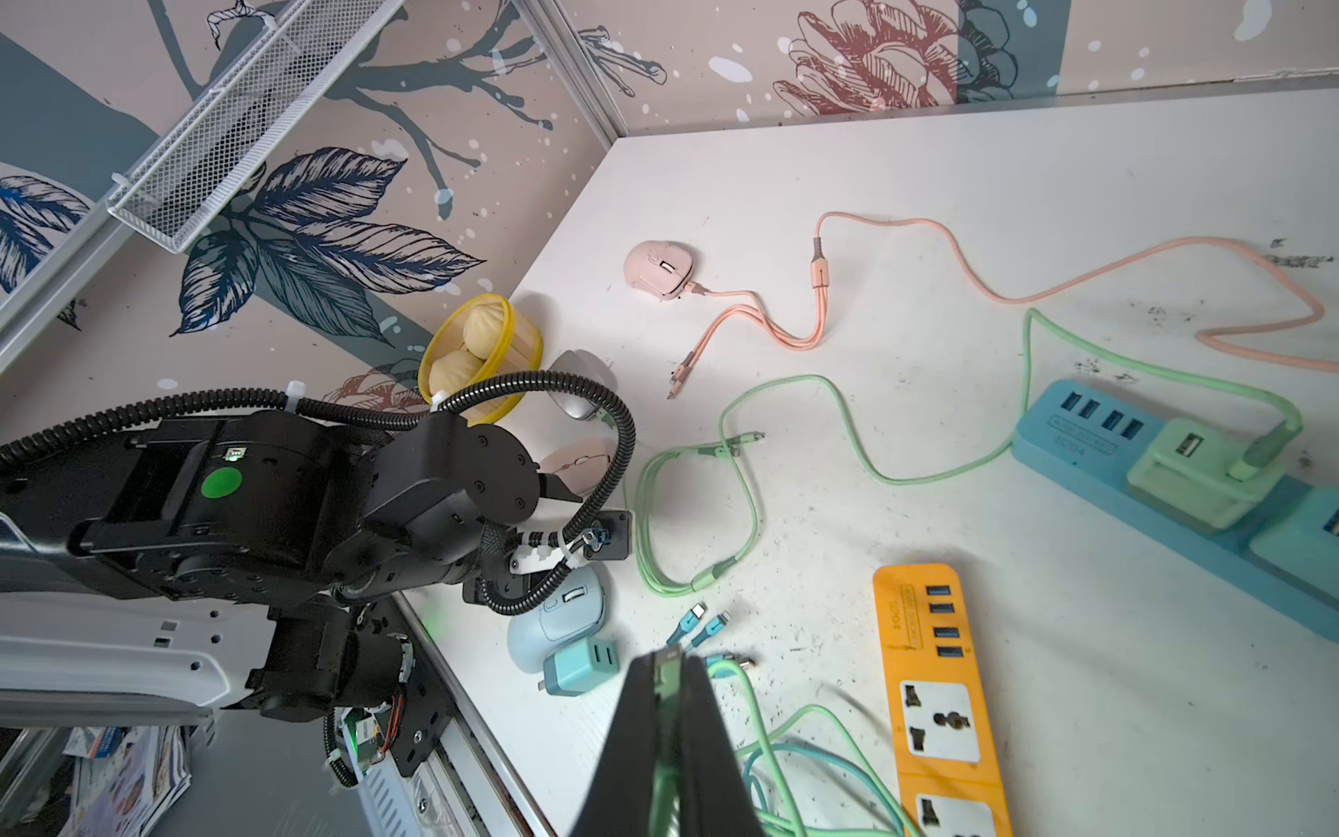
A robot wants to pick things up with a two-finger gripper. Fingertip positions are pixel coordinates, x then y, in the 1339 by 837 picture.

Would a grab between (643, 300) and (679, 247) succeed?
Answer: Yes

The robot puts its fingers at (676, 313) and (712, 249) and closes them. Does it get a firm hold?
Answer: No

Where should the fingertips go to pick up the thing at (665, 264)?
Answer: [[637, 301], [685, 246]]

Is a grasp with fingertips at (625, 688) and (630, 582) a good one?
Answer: No

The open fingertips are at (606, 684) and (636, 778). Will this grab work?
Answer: No

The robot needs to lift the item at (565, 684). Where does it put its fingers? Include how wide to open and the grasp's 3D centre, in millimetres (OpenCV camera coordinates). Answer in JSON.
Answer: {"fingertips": [[549, 702], [630, 638]], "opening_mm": 89, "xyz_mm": [-63, 199, 390]}

